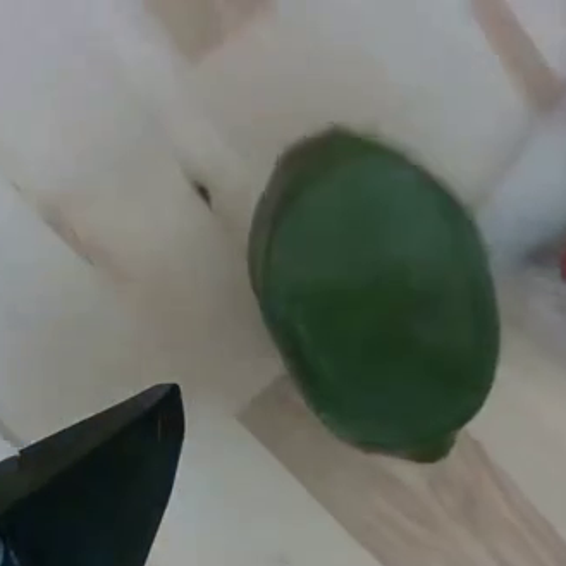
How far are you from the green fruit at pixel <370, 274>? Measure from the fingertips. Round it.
Approximately 3 centimeters.

